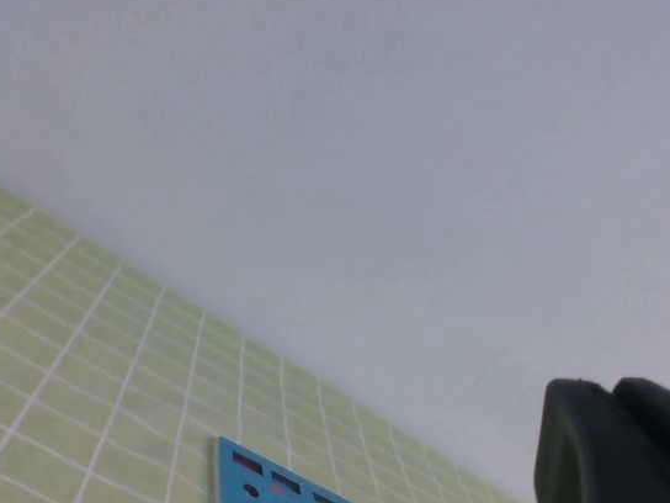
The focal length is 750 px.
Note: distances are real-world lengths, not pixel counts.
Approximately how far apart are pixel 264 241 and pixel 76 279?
0.194 metres

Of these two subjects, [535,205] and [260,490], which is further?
[535,205]

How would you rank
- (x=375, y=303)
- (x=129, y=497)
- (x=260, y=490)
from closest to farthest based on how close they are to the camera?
1. (x=129, y=497)
2. (x=260, y=490)
3. (x=375, y=303)

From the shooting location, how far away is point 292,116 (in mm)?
728

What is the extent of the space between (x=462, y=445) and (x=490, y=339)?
138mm

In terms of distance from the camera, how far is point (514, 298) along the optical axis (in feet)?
2.676

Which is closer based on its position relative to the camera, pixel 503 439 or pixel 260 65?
pixel 260 65

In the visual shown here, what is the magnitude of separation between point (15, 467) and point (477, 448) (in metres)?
0.599

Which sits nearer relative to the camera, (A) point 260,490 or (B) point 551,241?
(A) point 260,490

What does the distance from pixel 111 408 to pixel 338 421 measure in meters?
0.293

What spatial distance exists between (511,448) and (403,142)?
15.34 inches

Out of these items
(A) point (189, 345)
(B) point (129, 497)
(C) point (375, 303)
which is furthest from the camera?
(C) point (375, 303)

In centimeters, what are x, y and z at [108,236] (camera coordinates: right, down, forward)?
(-22.5, -1.5, 74.8)

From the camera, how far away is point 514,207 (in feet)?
2.558

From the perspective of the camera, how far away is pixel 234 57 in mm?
706

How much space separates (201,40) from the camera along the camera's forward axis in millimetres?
698

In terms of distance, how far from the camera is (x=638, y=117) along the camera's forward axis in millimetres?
761

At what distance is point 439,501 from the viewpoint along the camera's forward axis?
28.22 inches

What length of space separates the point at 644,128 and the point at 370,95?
0.280 metres

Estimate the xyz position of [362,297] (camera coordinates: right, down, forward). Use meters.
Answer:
(0.030, 0.050, 0.799)

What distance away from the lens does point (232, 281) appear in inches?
30.59

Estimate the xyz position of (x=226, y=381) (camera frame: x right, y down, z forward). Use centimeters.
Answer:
(-9.6, 11.4, 65.2)

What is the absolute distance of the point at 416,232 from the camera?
77.9cm
